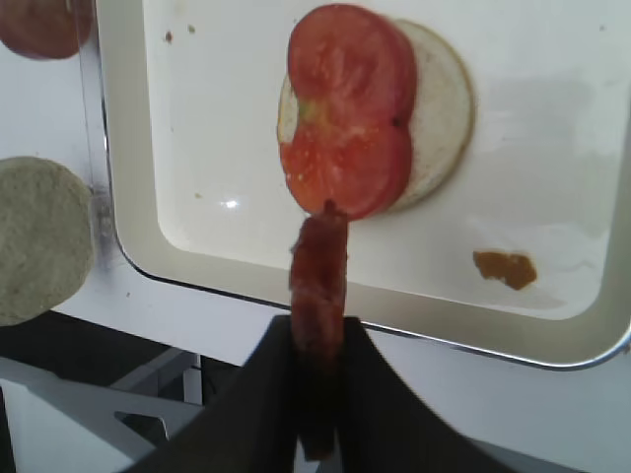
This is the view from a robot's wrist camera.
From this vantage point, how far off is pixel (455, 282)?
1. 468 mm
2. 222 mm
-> 2
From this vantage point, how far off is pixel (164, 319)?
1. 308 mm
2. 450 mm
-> 1
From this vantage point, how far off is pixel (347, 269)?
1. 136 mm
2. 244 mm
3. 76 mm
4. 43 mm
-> 2
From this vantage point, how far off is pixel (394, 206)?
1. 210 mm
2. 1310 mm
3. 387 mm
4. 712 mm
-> 1
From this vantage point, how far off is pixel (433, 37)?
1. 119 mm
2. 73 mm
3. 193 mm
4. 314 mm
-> 3
